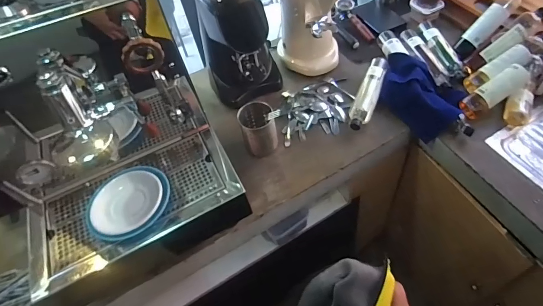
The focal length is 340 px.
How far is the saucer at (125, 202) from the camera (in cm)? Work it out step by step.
Endpoints: (90, 203), (163, 202)
Real size ≈ 14.5 cm
Apparent size = sqrt((163 - 90)^2 + (203 - 202)^2) = 73 px
Distance from the camera = focal length * real size / apparent size = 340 * 14.5 / 73 = 67.5 cm
